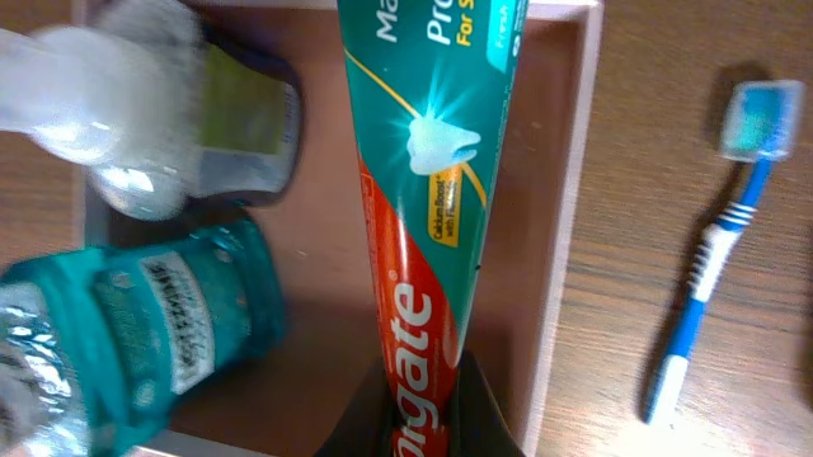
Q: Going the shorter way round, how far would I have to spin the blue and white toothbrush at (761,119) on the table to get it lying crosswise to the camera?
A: 80°
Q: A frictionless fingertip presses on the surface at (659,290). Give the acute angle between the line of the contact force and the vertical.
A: 0°
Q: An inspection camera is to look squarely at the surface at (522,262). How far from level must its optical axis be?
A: 88°
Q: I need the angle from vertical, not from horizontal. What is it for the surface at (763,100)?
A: 65°
